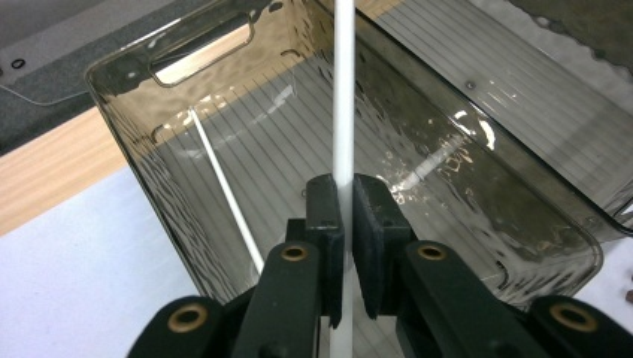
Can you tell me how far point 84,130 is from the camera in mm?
300

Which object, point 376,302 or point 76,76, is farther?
point 76,76

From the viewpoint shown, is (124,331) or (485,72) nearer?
(124,331)

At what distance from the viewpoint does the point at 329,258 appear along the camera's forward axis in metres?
0.07

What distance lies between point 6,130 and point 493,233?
1.49 metres

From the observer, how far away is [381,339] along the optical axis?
7.75 inches

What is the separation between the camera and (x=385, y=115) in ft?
0.76

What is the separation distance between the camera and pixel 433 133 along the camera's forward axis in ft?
0.65

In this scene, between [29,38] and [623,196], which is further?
[29,38]

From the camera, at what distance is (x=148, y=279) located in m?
0.22

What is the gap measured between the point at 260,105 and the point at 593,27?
26.1 cm

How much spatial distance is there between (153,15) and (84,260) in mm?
1376

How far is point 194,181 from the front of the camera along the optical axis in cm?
24.8

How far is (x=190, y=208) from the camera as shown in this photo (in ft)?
0.77

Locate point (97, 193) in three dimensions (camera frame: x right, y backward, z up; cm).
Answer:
(-17.2, -25.4, -1.1)

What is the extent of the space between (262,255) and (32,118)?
52.40 inches

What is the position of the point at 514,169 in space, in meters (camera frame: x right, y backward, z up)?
(0.100, -0.163, 0.005)

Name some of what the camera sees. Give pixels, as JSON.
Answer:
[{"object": "white stick", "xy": [344, 90]}]
